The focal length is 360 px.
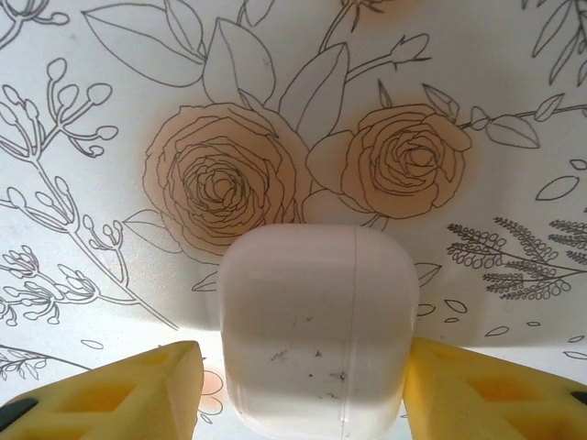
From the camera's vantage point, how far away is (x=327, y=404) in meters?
0.085

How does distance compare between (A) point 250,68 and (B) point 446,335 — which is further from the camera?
(B) point 446,335

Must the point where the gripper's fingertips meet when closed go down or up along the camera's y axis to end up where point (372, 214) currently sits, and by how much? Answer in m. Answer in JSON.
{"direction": "up", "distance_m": 0.037}

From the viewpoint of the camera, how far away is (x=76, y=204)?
89mm

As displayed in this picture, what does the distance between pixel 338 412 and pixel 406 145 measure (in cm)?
6.5

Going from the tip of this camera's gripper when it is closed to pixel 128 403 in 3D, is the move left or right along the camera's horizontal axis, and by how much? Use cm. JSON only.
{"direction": "left", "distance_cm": 3.1}

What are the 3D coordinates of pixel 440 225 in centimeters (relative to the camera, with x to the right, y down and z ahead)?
(3.4, 0.1, 8.4)

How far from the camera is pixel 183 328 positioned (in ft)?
0.337

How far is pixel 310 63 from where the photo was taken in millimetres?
72

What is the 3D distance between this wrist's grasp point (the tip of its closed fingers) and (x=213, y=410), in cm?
4.5

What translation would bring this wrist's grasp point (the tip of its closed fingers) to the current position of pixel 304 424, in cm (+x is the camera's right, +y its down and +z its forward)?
(0.1, 1.6, -0.4)

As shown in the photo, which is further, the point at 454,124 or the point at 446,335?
the point at 446,335

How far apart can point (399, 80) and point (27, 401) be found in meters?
0.092

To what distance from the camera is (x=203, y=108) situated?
3.04 inches

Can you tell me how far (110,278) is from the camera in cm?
9.8

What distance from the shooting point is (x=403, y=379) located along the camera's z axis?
86 mm

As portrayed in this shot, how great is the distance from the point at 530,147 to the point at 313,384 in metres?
0.071

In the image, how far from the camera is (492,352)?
0.097 meters

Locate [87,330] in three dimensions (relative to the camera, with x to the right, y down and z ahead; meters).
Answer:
(-0.062, 0.033, 0.106)

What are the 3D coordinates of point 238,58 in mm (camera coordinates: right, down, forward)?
(-12, -33, 73)

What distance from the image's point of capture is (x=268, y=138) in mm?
79

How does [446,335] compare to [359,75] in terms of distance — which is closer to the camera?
[359,75]

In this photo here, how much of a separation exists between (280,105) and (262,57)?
10mm

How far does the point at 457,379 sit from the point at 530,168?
0.155 feet
